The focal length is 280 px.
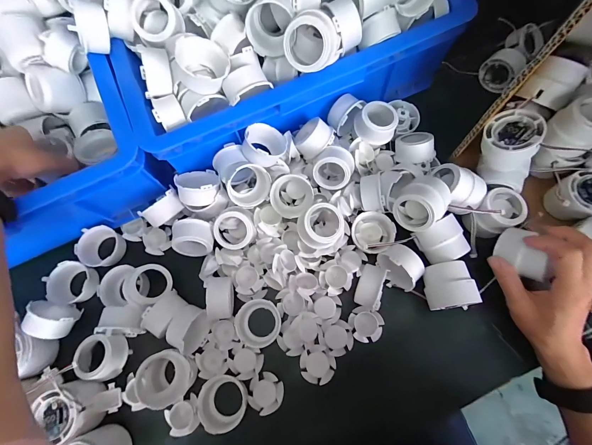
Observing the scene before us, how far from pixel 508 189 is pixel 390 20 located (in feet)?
0.801

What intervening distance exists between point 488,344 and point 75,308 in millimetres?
534

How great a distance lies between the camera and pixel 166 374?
34.5 centimetres

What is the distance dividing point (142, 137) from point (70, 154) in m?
0.150

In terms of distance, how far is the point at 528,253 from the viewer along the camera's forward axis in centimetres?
30.9

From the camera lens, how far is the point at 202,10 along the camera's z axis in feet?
1.056

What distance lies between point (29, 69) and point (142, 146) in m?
0.234

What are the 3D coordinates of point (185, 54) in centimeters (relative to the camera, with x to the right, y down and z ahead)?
(-12.0, -18.2, 30.6)

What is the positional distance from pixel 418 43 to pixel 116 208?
436mm

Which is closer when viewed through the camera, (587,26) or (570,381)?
(570,381)

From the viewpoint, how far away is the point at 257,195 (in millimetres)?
365

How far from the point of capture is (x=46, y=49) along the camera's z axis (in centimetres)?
35.4

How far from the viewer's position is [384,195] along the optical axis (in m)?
0.344

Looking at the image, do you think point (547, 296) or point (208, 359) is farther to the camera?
point (208, 359)

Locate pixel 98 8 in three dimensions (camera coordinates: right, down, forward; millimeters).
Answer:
(-213, -230, 304)

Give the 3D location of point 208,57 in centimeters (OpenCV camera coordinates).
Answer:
(-9.7, -18.2, 31.3)

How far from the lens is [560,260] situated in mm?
280

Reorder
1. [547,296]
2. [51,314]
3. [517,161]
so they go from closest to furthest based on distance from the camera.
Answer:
[547,296]
[517,161]
[51,314]

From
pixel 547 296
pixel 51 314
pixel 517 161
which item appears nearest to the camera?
pixel 547 296

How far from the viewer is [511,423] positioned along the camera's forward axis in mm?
957

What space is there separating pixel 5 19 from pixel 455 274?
0.627 m

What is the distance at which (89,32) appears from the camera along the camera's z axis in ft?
1.026
